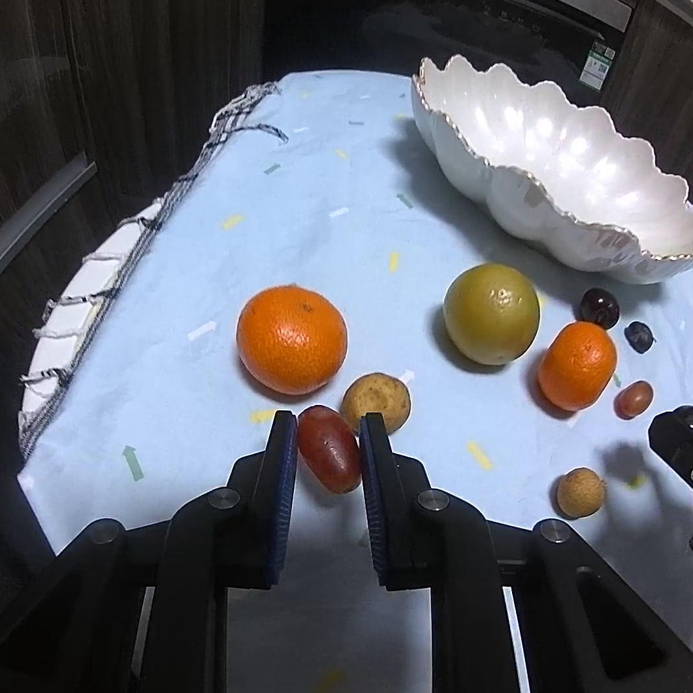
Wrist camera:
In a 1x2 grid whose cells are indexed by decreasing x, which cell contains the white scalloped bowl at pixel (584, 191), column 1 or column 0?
Column 0.

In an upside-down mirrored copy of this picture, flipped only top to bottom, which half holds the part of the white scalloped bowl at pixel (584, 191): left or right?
Right.

